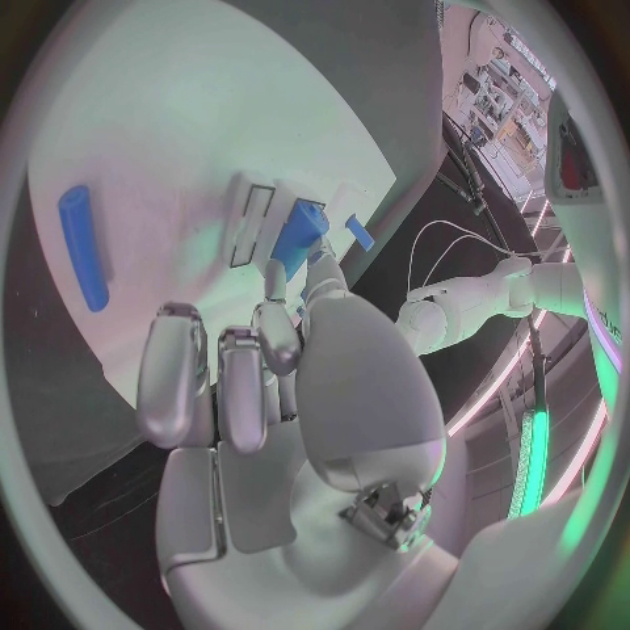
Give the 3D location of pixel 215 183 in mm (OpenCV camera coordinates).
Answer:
(-53, -59, 81)

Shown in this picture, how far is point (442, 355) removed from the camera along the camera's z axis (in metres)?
0.79

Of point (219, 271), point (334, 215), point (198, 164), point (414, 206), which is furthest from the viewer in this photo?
point (414, 206)

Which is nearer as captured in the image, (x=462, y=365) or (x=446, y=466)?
(x=462, y=365)

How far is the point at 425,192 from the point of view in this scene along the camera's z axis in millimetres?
537

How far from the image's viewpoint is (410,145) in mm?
200

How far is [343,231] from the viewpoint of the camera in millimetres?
250

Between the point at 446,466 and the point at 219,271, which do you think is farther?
the point at 446,466

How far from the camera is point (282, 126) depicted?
83mm

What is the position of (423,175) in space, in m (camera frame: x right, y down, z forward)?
(0.307, -0.300, 0.361)

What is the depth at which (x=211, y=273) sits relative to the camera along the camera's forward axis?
129 millimetres

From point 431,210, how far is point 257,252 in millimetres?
723

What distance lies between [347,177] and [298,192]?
0.08m

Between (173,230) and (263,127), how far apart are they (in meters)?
0.07

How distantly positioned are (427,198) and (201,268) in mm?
764

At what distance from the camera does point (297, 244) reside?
13.2 centimetres

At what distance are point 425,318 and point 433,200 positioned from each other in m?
0.52

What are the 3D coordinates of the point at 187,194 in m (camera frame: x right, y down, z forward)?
(-0.065, -0.051, 0.073)

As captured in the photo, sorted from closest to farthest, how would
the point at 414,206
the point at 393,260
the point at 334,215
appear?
the point at 334,215
the point at 414,206
the point at 393,260

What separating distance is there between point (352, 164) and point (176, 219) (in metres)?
0.16

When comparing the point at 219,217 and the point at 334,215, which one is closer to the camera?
the point at 219,217

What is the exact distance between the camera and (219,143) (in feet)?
0.22

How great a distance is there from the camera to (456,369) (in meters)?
0.77
